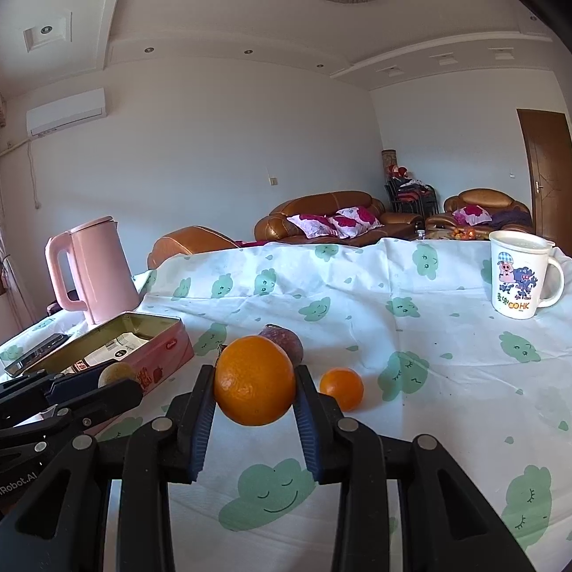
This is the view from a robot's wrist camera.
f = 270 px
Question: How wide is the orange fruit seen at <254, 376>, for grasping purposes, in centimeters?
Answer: It measures about 3.2 cm.

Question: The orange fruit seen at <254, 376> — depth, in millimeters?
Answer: 100 mm.

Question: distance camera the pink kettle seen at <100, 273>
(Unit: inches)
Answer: I'd say 19.7 in.

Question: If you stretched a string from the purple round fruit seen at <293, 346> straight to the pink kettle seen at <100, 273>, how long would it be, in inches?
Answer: Approximately 17.9 in.

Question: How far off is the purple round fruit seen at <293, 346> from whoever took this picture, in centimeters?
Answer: I'd estimate 23.6 cm.

